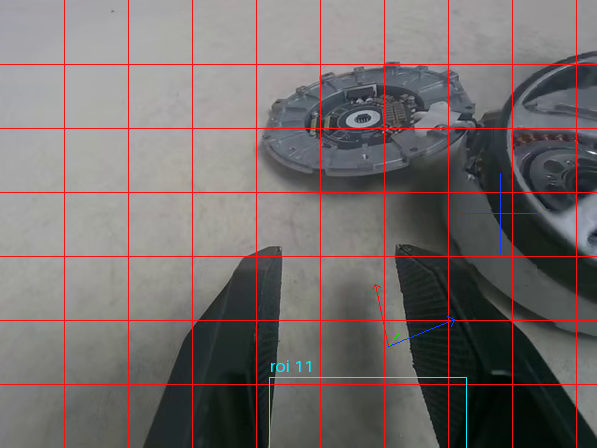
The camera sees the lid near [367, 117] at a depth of 15.0cm.
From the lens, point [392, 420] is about 8.6cm away.
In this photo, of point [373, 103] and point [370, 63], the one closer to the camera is point [373, 103].
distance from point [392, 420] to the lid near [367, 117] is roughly 11.1cm
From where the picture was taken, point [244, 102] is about 18.7cm away.
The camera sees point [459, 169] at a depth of 11.8cm.
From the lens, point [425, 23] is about 24.9cm away.
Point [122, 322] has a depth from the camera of 11.0cm.
